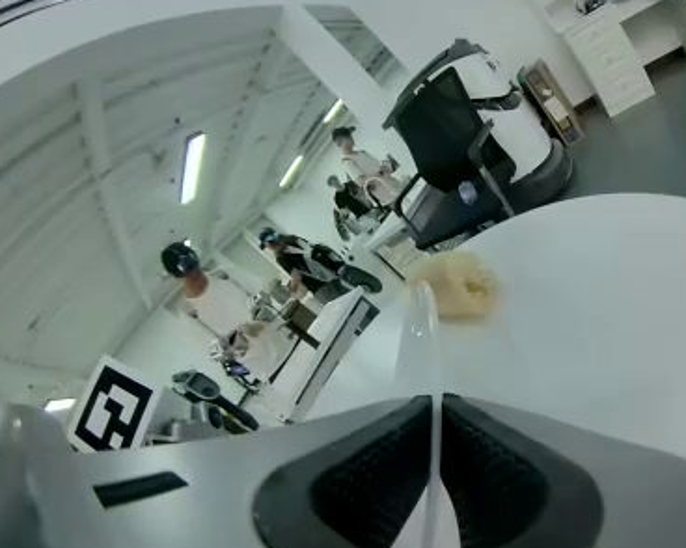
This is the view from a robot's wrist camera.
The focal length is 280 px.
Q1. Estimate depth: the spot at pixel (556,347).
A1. 13.5 centimetres or so.

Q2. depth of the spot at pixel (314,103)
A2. 445.6 centimetres or so.

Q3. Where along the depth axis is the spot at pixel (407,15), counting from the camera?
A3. Maybe 199.3 centimetres.

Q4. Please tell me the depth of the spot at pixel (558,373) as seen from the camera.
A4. That's 12.3 centimetres.

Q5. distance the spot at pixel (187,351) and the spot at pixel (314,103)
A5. That's roughly 493.6 centimetres.

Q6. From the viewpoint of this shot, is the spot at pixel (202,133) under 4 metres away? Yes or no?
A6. yes

